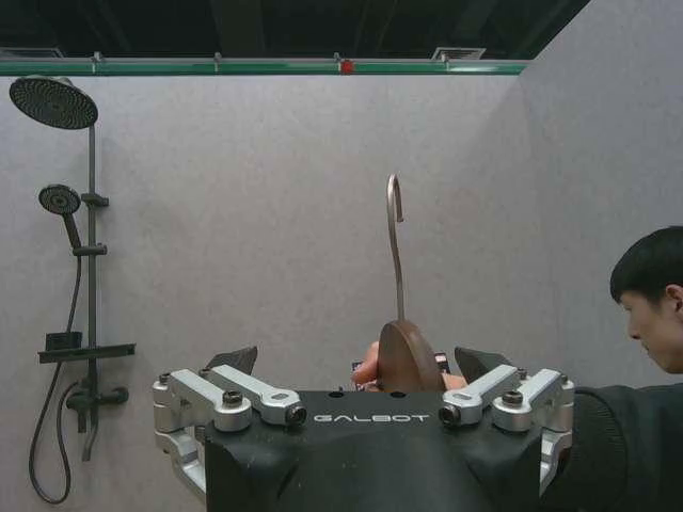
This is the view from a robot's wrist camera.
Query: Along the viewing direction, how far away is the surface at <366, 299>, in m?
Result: 1.667 m
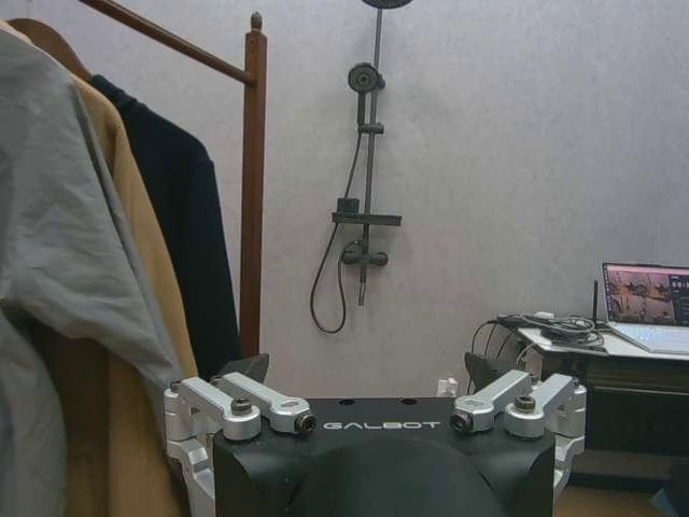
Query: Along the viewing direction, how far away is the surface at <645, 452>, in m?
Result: 1.385 m
